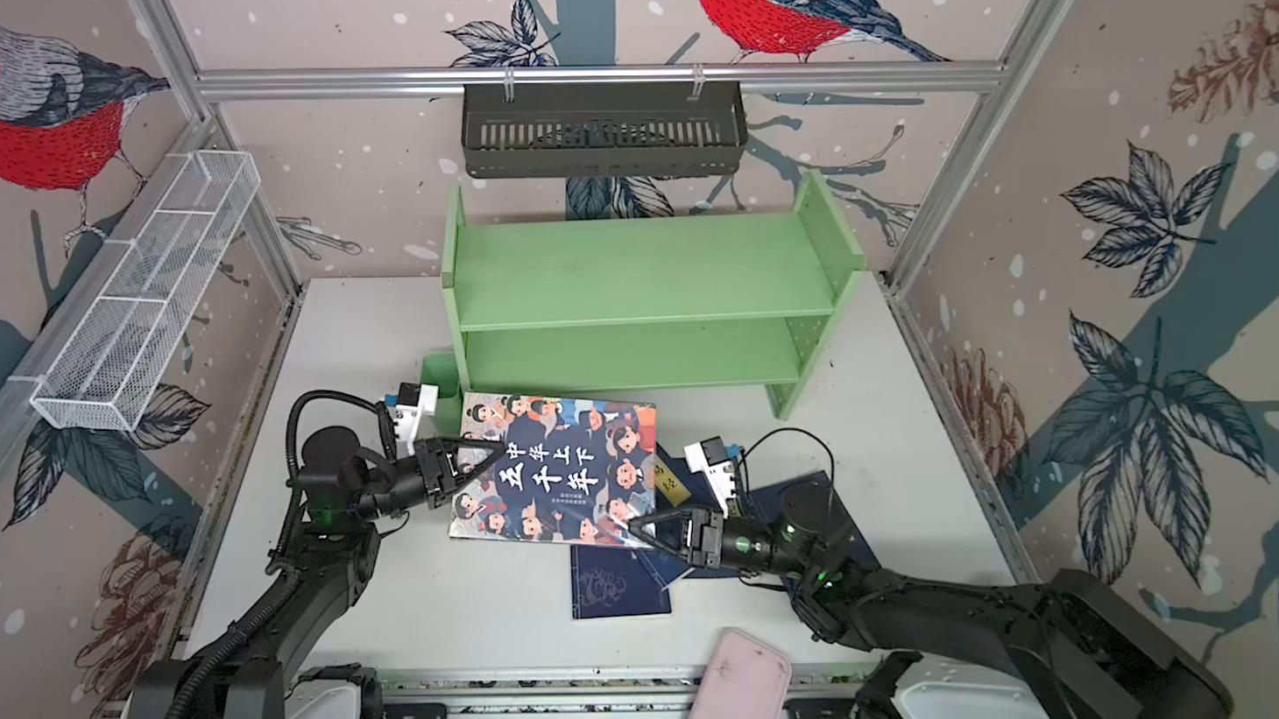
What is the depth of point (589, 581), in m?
0.858
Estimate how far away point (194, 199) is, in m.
0.912
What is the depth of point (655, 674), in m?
0.811
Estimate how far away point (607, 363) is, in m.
0.929
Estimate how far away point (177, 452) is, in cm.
93.4
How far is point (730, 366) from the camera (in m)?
0.926
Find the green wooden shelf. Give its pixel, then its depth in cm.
(653, 302), 81.7 cm
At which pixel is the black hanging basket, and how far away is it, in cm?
(511, 130), 95.0 cm
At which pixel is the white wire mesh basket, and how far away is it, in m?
(110, 365), 0.715 m
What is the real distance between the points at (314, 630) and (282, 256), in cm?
83.8
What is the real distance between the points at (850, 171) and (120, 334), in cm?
110.4
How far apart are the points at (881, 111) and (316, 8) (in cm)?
86.0
